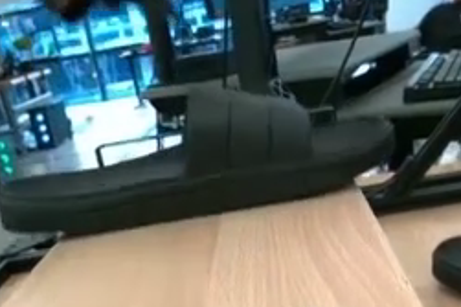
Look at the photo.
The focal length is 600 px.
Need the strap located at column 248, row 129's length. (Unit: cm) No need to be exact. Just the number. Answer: 8
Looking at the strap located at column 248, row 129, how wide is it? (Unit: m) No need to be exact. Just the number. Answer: 0.05
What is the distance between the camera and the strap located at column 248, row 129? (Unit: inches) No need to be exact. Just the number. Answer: 15
